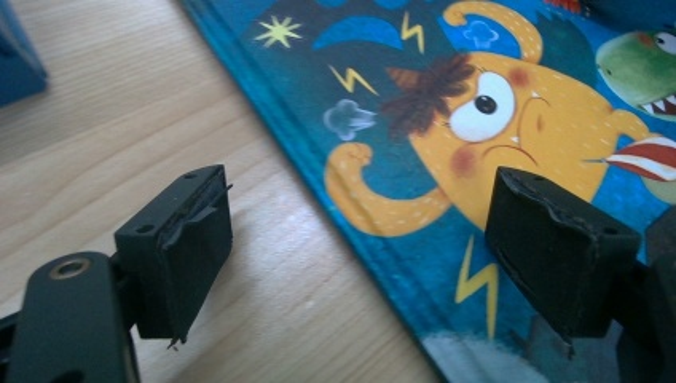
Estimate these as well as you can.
Point (x=475, y=118) has a depth from the camera of 12.5 centimeters.
Between point (x=160, y=259) and point (x=646, y=122), the one that comes first in depth is point (x=160, y=259).
Point (x=247, y=122) lies at roughly 12.5 centimeters from the camera.
From the camera's viewpoint, the closer of point (x=82, y=241) and point (x=209, y=66) is point (x=82, y=241).
